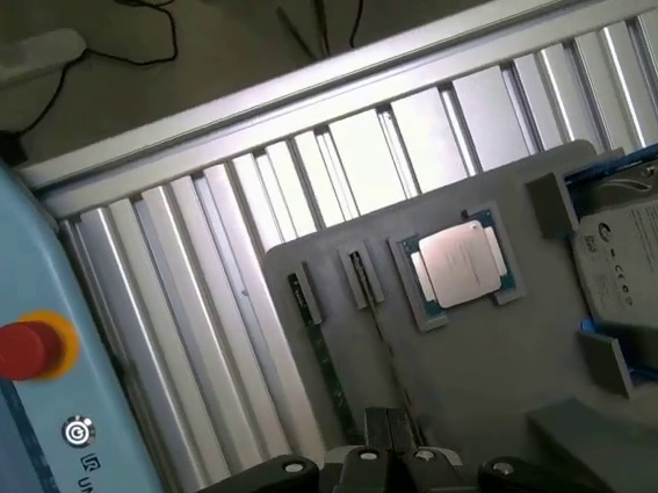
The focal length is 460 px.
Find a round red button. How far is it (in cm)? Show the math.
Position in the image: (24, 348)
Edges: (24, 321), (24, 379)
Span in the image = 379 - 321 = 58 px
Physical span: about 2.8 cm
Distance = focal length * physical span / span in the image = 460 * 2.8 / 58 = 22.2 cm
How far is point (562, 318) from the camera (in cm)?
27.0
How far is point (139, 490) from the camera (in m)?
0.242
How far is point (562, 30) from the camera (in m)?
0.274
